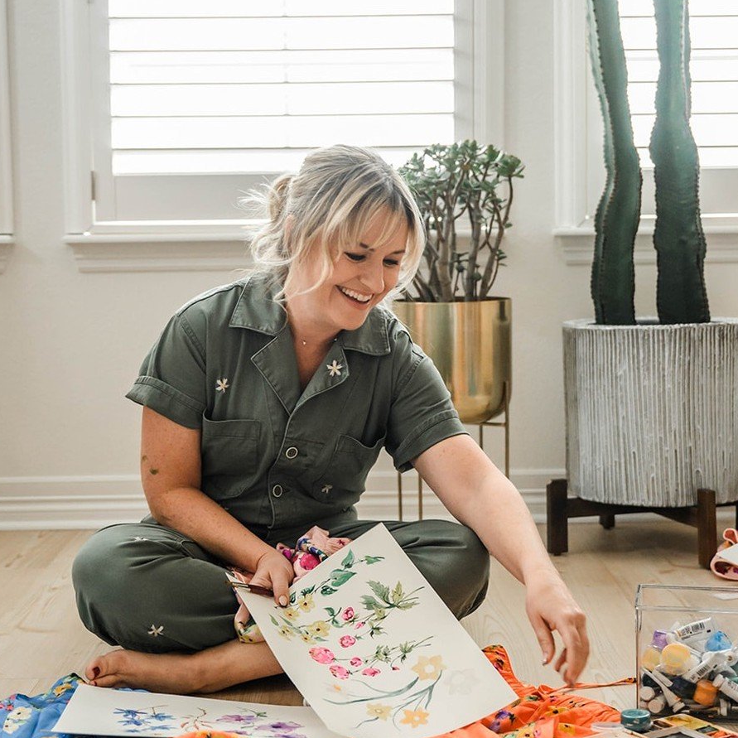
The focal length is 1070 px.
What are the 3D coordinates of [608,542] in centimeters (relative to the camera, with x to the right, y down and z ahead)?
(53, 38, 238)

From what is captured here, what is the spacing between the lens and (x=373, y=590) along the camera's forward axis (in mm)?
1393

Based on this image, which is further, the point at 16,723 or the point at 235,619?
the point at 235,619

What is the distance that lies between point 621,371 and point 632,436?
14cm

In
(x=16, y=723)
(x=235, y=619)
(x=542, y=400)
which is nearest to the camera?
(x=16, y=723)

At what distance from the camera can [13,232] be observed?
252 centimetres

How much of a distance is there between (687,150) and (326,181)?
1.08 m

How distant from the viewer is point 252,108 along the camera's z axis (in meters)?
2.50

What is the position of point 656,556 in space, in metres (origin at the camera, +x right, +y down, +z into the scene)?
(0.60, 0.39, 2.26)

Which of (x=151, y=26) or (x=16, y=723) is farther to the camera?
(x=151, y=26)

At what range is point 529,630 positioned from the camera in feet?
5.85

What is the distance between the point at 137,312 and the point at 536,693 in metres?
1.50

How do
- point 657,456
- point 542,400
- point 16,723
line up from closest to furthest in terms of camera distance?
point 16,723
point 657,456
point 542,400

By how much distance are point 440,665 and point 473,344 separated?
104cm

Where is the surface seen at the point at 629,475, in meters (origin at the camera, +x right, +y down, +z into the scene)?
(0.54, 0.22, 2.21)

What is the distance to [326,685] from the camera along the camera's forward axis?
127cm

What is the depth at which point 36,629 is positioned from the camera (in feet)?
5.91

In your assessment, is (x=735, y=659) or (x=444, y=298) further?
(x=444, y=298)

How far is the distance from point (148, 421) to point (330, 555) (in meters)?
0.34

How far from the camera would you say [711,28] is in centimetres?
250

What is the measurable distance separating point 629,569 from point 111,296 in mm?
1334

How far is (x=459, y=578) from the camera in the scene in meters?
1.55

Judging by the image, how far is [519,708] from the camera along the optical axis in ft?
4.32
